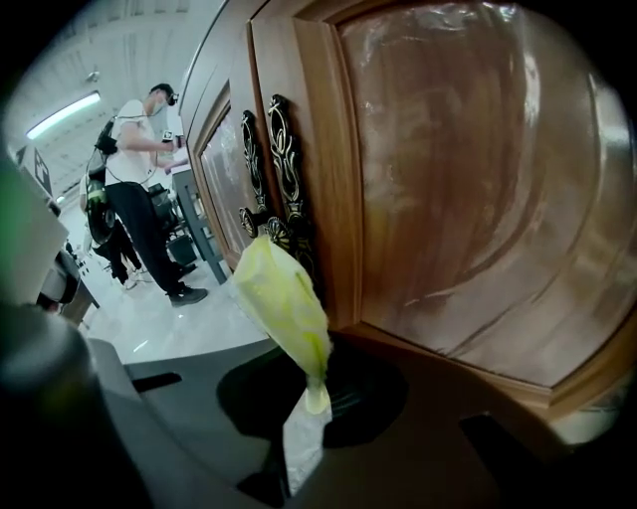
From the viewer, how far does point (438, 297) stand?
2.28 inches

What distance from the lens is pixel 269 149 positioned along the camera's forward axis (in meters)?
0.074

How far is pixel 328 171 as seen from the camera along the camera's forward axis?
2.40 inches

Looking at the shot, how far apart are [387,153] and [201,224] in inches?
40.73

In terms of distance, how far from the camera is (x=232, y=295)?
2.646 feet

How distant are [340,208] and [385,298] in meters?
0.055

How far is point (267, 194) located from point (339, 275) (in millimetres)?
70

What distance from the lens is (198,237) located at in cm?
77.7

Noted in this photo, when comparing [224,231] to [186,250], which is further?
[186,250]

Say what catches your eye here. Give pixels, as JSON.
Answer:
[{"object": "person", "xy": [139, 189]}, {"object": "yellow cloth", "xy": [285, 303]}]

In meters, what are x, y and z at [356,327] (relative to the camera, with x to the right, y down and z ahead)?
(0.032, 0.060, 0.116)

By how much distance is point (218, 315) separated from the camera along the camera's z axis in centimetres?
68.0

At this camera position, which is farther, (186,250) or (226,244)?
(186,250)

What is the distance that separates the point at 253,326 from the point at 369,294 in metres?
0.673

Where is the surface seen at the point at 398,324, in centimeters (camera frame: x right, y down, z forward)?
(5.0, 4.2, 8.1)

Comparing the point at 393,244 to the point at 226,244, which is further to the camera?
the point at 226,244

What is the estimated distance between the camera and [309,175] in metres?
0.068

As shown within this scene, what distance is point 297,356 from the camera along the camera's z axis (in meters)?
0.082
